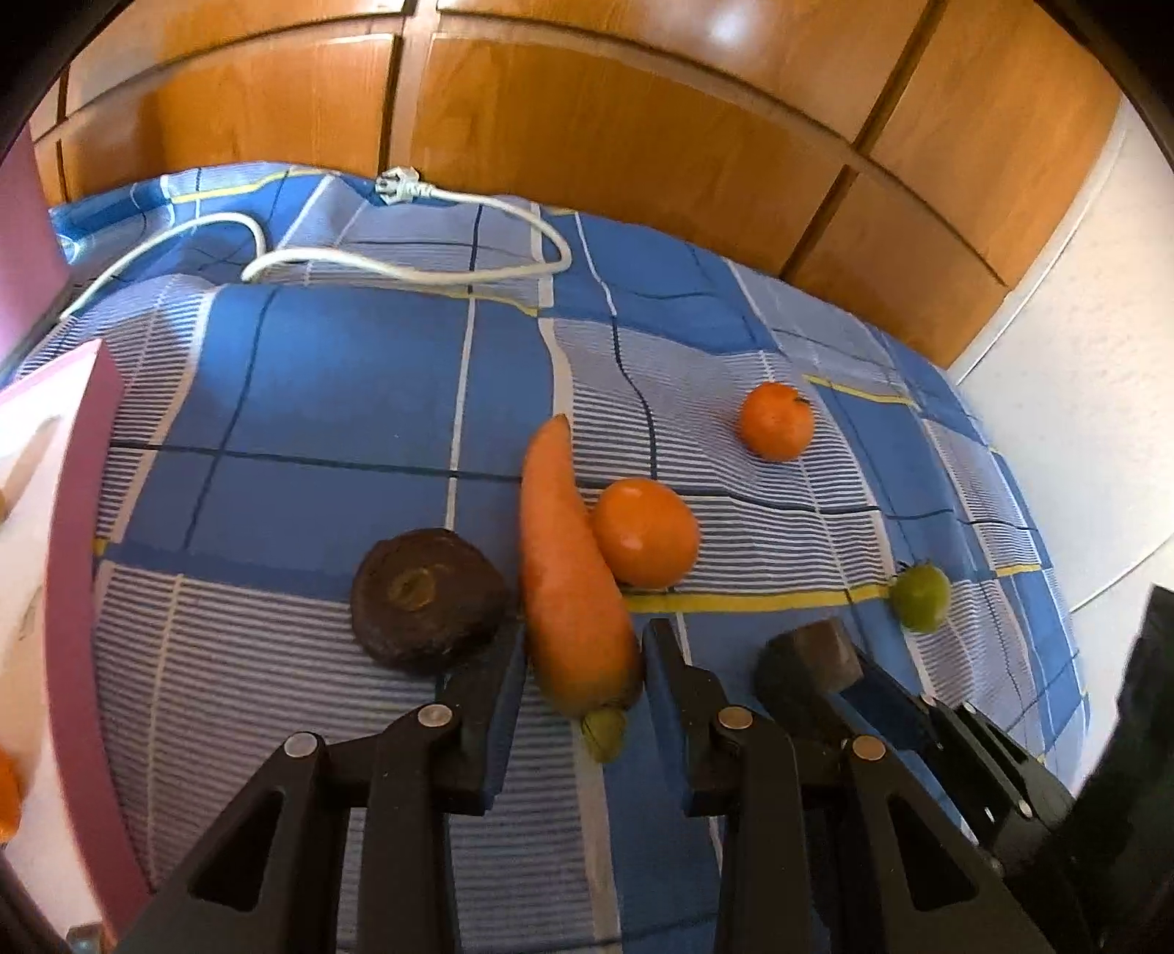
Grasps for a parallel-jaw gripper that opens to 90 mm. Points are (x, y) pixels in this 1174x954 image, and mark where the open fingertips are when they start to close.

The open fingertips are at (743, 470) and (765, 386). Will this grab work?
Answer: Yes

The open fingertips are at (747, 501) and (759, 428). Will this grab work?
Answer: No

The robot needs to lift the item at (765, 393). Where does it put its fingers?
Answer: [[719, 401], [815, 456]]

